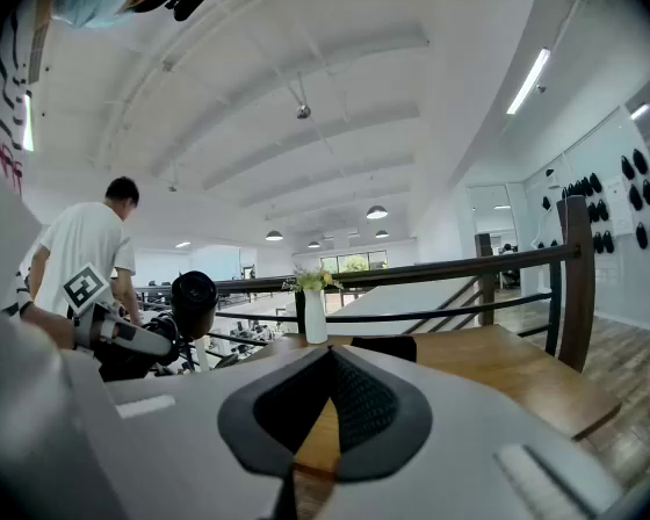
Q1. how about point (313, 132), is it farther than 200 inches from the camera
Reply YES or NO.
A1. NO.

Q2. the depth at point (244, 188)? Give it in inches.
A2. 172.7 inches.

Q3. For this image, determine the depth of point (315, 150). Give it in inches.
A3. 136.0 inches.

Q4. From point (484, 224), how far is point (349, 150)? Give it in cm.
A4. 322.3 centimeters.

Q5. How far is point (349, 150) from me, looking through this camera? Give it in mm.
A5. 3502 millimeters.

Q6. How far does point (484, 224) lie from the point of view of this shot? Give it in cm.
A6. 269.0 centimeters.

